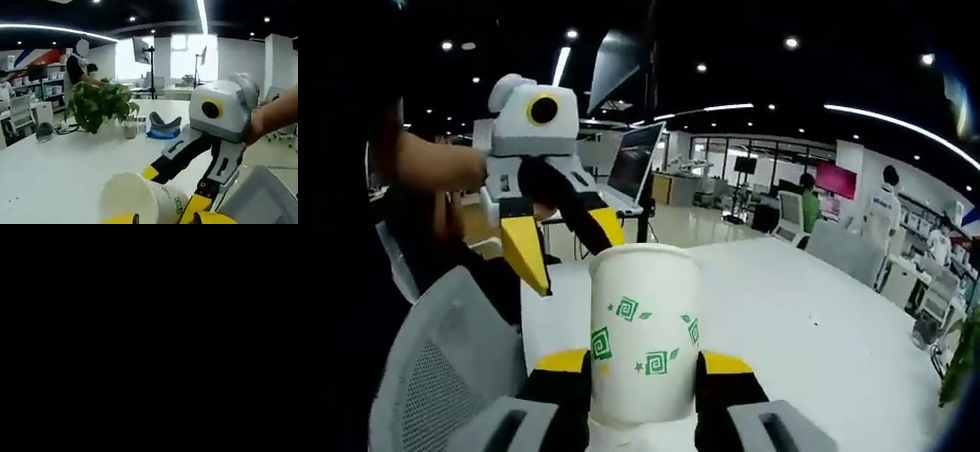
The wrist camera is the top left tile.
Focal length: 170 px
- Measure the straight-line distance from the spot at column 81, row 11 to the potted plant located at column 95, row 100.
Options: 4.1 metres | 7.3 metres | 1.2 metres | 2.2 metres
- 4.1 metres
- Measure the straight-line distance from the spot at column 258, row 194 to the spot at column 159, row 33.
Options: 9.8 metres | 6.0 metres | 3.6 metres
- 6.0 metres
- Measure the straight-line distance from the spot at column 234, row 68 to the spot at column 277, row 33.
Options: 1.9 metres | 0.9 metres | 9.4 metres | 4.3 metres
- 1.9 metres
